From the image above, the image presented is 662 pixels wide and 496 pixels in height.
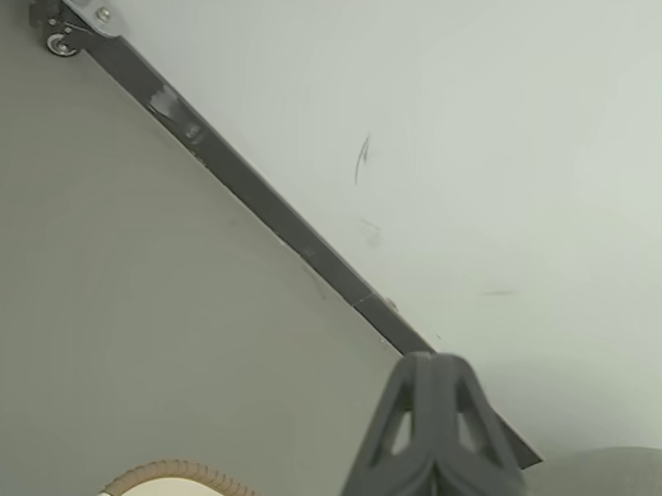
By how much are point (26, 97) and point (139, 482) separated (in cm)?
49.6

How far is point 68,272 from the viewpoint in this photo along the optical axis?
67.7 cm

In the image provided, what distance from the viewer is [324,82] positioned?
788 mm

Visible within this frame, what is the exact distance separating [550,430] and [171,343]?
64.1 cm

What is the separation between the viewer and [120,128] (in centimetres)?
82.6

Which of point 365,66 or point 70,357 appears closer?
point 70,357

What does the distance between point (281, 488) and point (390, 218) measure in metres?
0.38

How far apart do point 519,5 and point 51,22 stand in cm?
52.8

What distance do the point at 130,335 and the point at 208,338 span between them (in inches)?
3.74

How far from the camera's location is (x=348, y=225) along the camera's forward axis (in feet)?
2.92

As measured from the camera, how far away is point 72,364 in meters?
0.63

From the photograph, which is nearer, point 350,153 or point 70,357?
point 70,357

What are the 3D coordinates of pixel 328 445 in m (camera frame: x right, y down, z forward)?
(-0.004, 0.254, 0.791)

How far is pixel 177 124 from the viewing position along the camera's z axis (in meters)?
0.87

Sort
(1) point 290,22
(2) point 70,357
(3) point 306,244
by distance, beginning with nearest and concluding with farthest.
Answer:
(2) point 70,357, (1) point 290,22, (3) point 306,244

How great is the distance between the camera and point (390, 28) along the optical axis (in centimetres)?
73.2

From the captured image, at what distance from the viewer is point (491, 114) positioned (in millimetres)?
747

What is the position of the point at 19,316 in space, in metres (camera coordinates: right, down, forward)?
(-0.281, 0.065, 0.619)

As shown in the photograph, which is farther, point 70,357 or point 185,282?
point 185,282

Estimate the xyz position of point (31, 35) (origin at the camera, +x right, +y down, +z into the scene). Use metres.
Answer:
(-0.334, -0.238, 0.800)

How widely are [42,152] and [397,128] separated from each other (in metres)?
0.39

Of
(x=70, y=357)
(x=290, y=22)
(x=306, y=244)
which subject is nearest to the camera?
(x=70, y=357)

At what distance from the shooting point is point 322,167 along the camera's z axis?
2.799 ft
